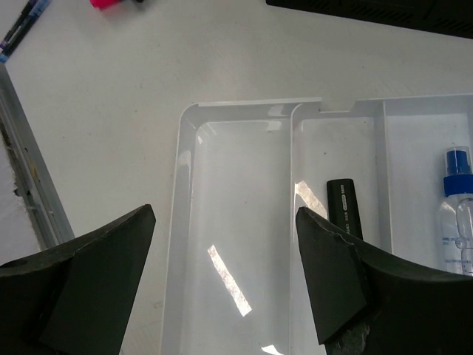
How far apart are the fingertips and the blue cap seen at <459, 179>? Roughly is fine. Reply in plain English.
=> The blue cap seen at <459, 179> lies roughly 0.20 m from the fingertips.
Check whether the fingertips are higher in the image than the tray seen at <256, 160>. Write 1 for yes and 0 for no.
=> 0.
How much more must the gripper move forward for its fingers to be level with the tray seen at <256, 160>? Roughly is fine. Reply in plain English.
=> The gripper's remaining advance to be level with the tray seen at <256, 160> is 0.12 m.
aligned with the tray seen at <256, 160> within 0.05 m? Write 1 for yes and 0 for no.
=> 0
